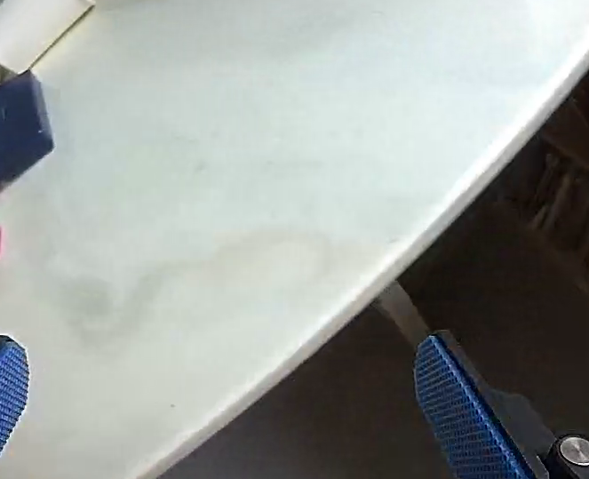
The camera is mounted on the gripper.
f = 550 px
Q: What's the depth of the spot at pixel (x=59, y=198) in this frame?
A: 309 mm
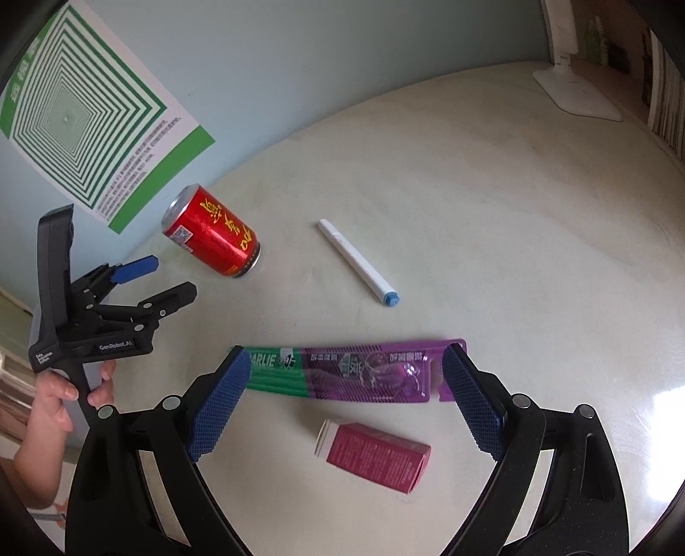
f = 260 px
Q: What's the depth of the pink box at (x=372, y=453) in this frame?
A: 130 mm
